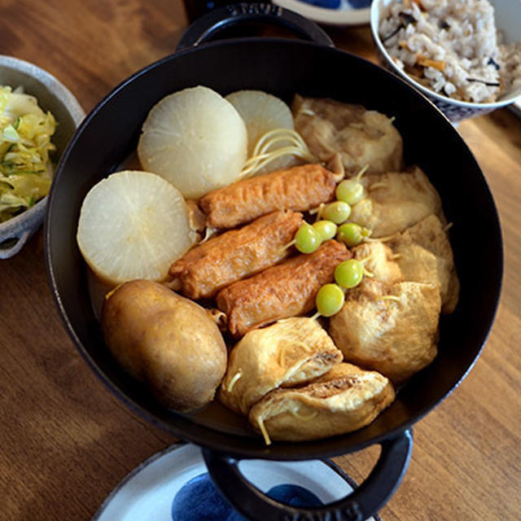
Q1. Could you tell me the width of the sliced daikon radish located at [133, 227]?
A1. Around 6.3 cm.

Q2. Nearer to camera: the fried tofu pouch located at [322, 405], or the browned fish cake located at [269, 195]?
A2. The fried tofu pouch.

Q3. what length is the whole potato
A3. Around 7.1 cm.

Q4. What is the maximum extent of the fried tofu pouch located at [322, 405]?
A4. Around 7.1 cm.

